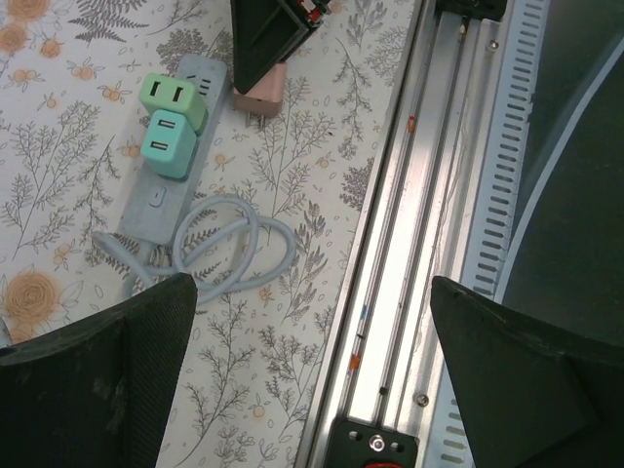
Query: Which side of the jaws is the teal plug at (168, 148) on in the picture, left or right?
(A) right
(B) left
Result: (B)
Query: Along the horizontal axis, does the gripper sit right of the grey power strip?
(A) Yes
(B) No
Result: (A)
